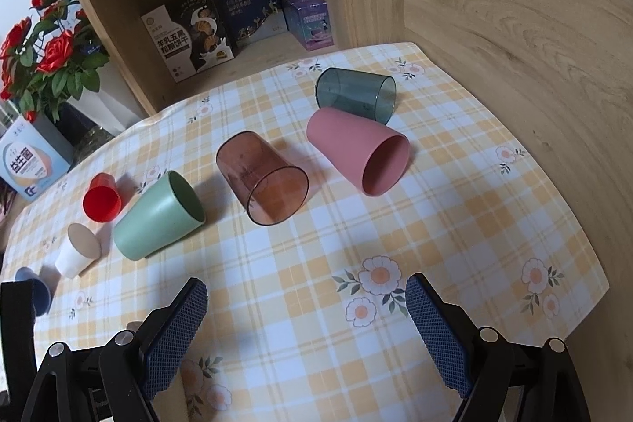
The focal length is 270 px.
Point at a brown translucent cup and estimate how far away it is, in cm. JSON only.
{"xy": [270, 188], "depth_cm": 26.3}
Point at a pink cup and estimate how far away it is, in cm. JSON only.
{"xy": [365, 150], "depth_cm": 23.6}
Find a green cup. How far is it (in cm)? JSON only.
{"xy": [167, 212], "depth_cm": 25.5}
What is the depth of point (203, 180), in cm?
35.0
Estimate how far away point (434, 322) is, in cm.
8.3
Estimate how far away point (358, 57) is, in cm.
44.3
